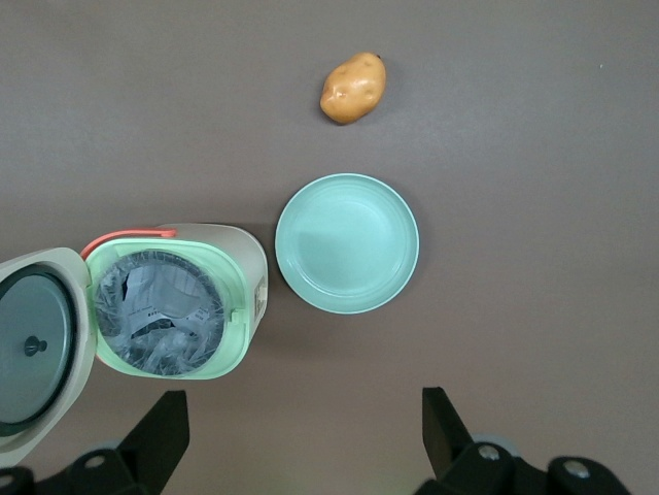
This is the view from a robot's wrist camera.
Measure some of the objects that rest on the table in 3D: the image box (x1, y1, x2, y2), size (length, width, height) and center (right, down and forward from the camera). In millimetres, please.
1. turquoise plate: [275, 173, 419, 314], [195, 193, 17], [24, -4, 568] mm

